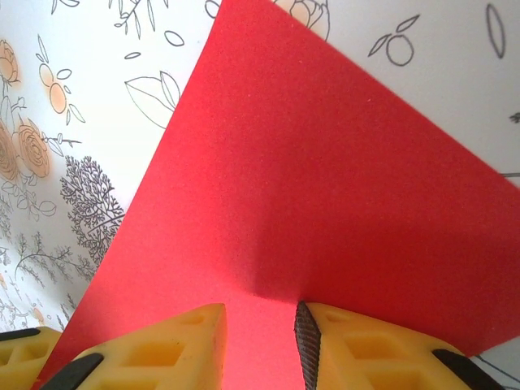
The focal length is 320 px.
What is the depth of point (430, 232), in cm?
6.5
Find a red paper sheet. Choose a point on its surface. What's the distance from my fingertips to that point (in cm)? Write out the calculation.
Where the fingertips would meet: pixel (266, 315), depth ≈ 9.3 cm
Red paper sheet: pixel (296, 183), depth ≈ 7.8 cm
Ahead = object depth - fingertip depth = 7.8 - 9.3 = -1.5 cm
Right of the fingertips ≈ 0.7 cm
Down from the fingertips ≈ -3.8 cm
Distance = √(ahead² + right² + down²) = √((-1.5)² + 0.7² + (-3.8)²) = 4.1 cm
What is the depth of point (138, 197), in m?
0.113
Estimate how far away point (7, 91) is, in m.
0.148
